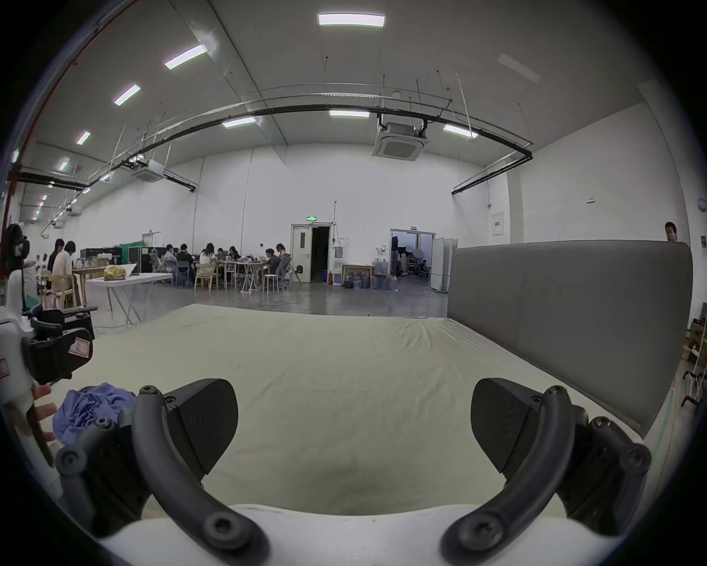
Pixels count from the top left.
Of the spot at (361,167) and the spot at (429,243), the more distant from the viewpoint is the spot at (429,243).
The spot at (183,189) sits 6.62 m from the camera.
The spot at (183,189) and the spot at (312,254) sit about 6.81 m from each other.
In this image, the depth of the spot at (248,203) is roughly 6.98 m.
